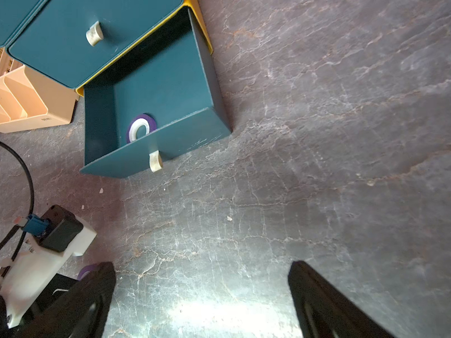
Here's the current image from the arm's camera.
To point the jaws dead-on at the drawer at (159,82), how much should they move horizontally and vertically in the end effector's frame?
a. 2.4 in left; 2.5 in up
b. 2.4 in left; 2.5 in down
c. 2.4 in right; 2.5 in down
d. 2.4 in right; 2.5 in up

a. 2.4 in left; 2.5 in up

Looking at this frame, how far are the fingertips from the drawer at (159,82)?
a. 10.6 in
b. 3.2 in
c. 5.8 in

a. 10.6 in

